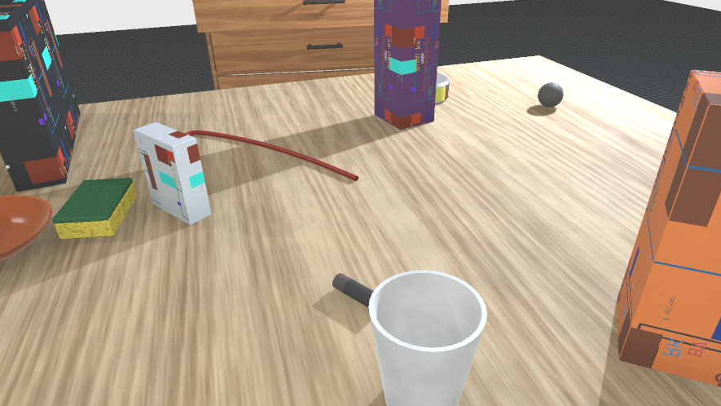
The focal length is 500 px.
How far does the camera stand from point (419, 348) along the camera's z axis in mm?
276

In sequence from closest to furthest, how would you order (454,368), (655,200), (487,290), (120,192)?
(454,368) < (655,200) < (487,290) < (120,192)

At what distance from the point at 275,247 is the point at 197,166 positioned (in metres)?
0.12

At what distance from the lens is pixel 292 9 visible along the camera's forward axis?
1340mm

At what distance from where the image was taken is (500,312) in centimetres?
41.9

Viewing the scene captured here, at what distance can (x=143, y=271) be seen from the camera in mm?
474

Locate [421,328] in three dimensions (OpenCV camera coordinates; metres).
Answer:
(0.043, 0.088, 0.350)

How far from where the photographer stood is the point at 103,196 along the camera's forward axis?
1.796 feet

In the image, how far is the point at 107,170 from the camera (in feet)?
2.16

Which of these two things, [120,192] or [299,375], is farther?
[120,192]

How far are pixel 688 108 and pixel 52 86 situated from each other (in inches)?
28.72

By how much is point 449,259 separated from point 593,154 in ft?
1.06

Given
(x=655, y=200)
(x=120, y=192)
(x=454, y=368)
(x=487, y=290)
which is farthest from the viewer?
(x=120, y=192)

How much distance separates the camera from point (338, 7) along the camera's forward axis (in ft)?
4.43

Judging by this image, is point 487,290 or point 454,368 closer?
point 454,368

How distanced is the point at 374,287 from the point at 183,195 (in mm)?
226

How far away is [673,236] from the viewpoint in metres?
0.31

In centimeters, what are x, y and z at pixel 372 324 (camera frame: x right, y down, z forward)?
(0.7, 7.3, 29.8)

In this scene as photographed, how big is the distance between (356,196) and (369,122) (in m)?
0.23

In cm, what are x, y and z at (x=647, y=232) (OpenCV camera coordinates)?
(20.7, 2.1, 36.1)

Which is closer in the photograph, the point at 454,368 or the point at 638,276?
the point at 454,368

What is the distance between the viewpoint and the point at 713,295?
1.053 feet

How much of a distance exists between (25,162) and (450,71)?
29.63 inches
